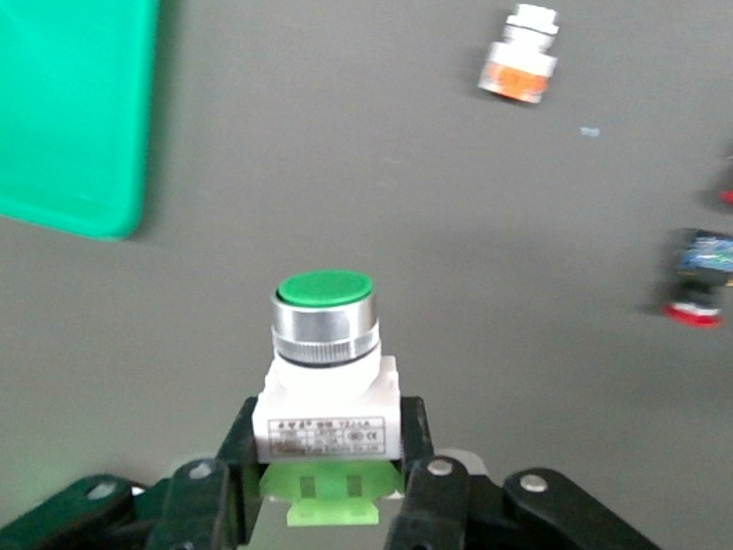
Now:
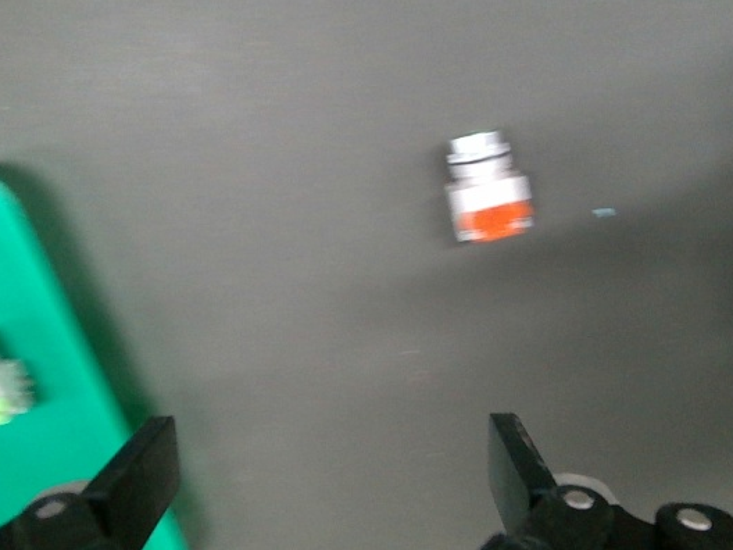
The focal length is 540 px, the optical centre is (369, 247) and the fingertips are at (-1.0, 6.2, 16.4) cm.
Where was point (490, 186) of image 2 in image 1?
[526, 54]
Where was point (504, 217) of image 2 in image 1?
[522, 83]
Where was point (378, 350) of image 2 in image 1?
[370, 146]
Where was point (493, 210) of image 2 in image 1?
[517, 73]
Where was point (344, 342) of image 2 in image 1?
[350, 126]
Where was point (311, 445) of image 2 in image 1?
[275, 197]
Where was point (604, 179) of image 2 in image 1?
[604, 105]
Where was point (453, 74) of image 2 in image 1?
out of view
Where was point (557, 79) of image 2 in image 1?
[617, 5]
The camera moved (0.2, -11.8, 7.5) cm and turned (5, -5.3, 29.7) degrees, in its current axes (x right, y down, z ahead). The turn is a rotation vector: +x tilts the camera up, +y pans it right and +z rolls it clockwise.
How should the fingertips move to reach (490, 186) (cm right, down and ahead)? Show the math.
Match in image 1: (526, 54)
Lens distortion: small
With the camera's turn undone = (526, 54) rotated by (-5, 5.3, -29.7) degrees = (469, 36)
Parallax in y = 36 - 186 = -150 px
Pixels from centre = 36 - 247 = -211 px
Depth = (focal length × move down - pixels from centre × move ahead) / parallax = (540 × (-11.8) - (-211) × 7.5) / (-150) = (-6372 - (-1582.5)) / (-150) = -4789.5 / (-150) = 31.9 cm
Right of the camera = (x - centre x) × depth / focal length = (490 - 369) × 31.9 / 540 = 7.1 cm
Down from the camera = (y - centre y) × depth / focal length = (186 - 247) × 31.9 / 540 = -3.6 cm
Offset = (right, down, depth) - fingertips = (7.1, -3.6, 31.9) - (-1.0, 6.2, 16.4) = (8.1, -9.8, 15.5) cm
If I closed now, would that point be between the fingertips? no
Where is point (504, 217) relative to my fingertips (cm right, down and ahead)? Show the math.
Match in image 1: (522, 83)
Lens distortion: small
With the camera's turn undone = (522, 83) rotated by (-5, 5.3, -29.7) degrees = (480, 62)
Parallax in y = 62 - 217 = -155 px
Pixels from centre = 62 - 247 = -185 px
Depth = (focal length × move down - pixels from centre × move ahead) / parallax = (540 × (-11.8) - (-185) × 7.5) / (-155) = (-6372 - (-1387.5)) / (-155) = -4984.5 / (-155) = 32.2 cm
Right of the camera = (x - centre x) × depth / focal length = (504 - 369) × 32.2 / 540 = 8.1 cm
Down from the camera = (y - centre y) × depth / focal length = (217 - 247) × 32.2 / 540 = -1.8 cm
Offset = (right, down, depth) - fingertips = (8.1, -1.8, 32.2) - (-1.0, 6.2, 16.4) = (9.1, -8.0, 15.8) cm
If I closed now, would that point be between the fingertips? no
